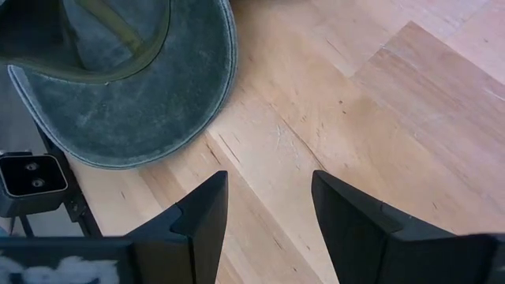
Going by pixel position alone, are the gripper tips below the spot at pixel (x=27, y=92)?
Yes.
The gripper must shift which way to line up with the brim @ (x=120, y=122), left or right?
Left, I think.
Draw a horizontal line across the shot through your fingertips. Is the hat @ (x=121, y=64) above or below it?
In the shot, the hat @ (x=121, y=64) is above the fingertips.
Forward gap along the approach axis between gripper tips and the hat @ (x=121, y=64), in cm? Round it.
Looks like 13 cm.
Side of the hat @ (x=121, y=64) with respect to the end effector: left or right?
Hmm, left.
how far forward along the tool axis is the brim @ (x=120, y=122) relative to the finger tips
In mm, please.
Still 88 mm.
